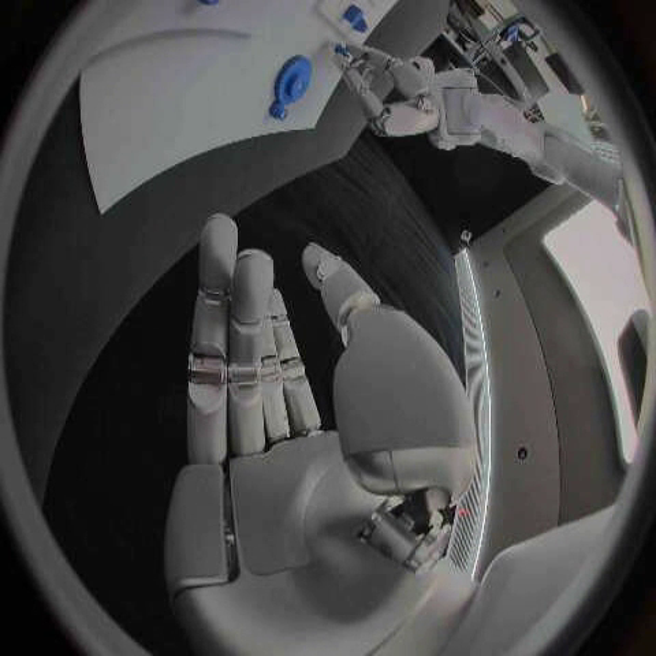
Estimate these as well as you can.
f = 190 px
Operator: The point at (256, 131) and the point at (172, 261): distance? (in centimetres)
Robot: About 21.3 centimetres
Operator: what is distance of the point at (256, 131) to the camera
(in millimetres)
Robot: About 196 millimetres
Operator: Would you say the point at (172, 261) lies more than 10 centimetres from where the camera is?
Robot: Yes
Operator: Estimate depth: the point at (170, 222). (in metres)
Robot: About 0.188 metres
